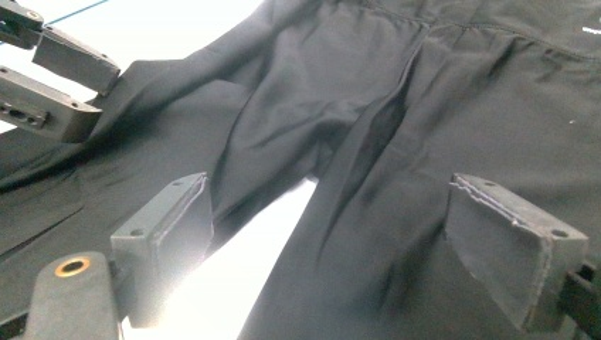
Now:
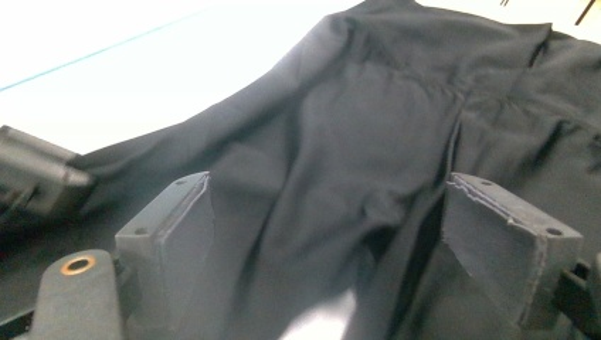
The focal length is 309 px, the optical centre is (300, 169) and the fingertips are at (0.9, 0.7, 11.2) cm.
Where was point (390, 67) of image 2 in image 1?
[362, 5]
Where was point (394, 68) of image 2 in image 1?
[366, 6]
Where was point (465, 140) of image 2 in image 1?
[425, 60]
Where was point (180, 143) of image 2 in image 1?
[168, 83]
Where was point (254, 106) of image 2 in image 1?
[231, 48]
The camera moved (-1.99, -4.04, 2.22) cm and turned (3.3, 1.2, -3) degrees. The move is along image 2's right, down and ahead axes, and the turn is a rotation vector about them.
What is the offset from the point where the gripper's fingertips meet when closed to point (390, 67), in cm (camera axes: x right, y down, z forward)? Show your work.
In image 1: (362, 5)
Lens distortion: small
Corrected for the turn = (362, 5) rotated by (-3.3, -1.2, 3) degrees = (361, 31)
Parallax in y = 31 - 67 = -36 px
Pixels from centre = 31 - 169 = -138 px
Depth = (focal length · move down - pixels from centre · move ahead) / parallax = (309 · (-4.04) - (-138) · 2.22) / (-36) = (-1248.36 - (-306.36)) / (-36) = -942 / (-36) = 26.2 cm
Right of the camera = (x - centre x) · depth / focal length = (390 - 300) · 26.2 / 309 = 7.6 cm
Down from the camera = (y - centre y) · depth / focal length = (67 - 169) · 26.2 / 309 = -8.6 cm
From the fingertips = (right, down, depth) - fingertips = (7.6, -8.6, 26.2) - (0.9, 0.7, 11.2) = (6.7, -9.3, 15.0) cm
Would the fingertips close on that exact spot? no
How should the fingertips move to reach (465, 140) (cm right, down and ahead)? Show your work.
In image 1: (425, 60)
Lens distortion: small
Corrected for the turn = (425, 60) rotated by (-3.3, -1.2, 3) degrees = (420, 87)
Parallax in y = 87 - 140 = -53 px
Pixels from centre = 87 - 169 = -82 px
Depth = (focal length · move down - pixels from centre · move ahead) / parallax = (309 · (-4.04) - (-82) · 2.22) / (-53) = (-1248.36 - (-182.04)) / (-53) = -1066.32 / (-53) = 20.1 cm
Right of the camera = (x - centre x) · depth / focal length = (465 - 300) · 20.1 / 309 = 10.7 cm
Down from the camera = (y - centre y) · depth / focal length = (140 - 169) · 20.1 / 309 = -1.9 cm
From the fingertips = (right, down, depth) - fingertips = (10.7, -1.9, 20.1) - (0.9, 0.7, 11.2) = (9.8, -2.6, 8.9) cm
Would the fingertips close on that exact spot? no
